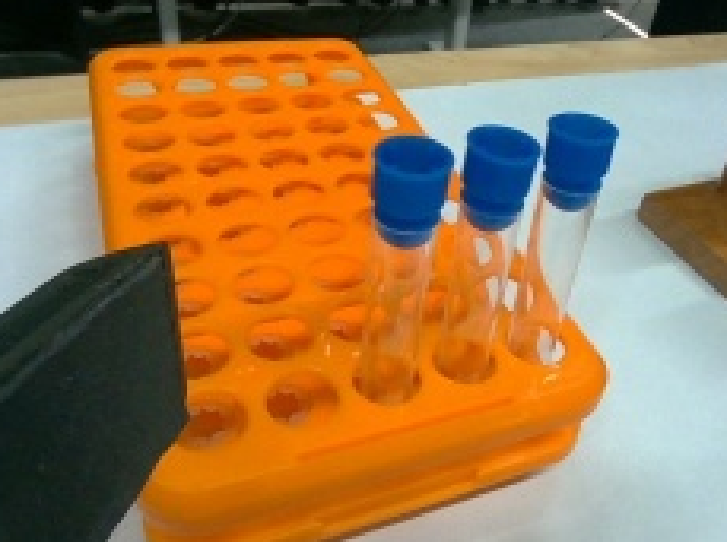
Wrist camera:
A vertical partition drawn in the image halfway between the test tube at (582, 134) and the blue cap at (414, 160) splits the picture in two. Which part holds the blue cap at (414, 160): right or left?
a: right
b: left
b

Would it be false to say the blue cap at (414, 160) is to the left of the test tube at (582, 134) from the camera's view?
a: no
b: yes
a

